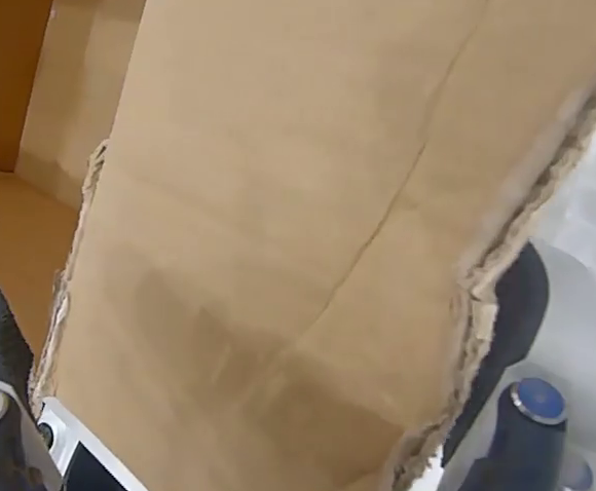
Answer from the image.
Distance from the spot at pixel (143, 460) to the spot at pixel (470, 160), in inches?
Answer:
About 4.8 inches.
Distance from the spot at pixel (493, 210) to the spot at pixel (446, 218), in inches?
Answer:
About 0.3 inches.
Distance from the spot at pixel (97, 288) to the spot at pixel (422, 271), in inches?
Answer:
About 4.0 inches.
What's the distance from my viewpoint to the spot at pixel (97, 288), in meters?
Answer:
0.152 meters.
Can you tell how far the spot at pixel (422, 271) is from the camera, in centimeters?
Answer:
The spot at pixel (422, 271) sits about 9.9 centimeters away.
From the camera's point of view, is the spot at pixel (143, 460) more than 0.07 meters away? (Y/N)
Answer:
Y
